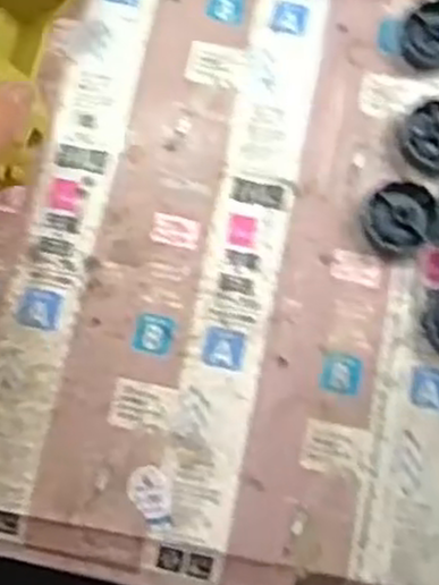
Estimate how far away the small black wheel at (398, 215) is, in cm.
44.2
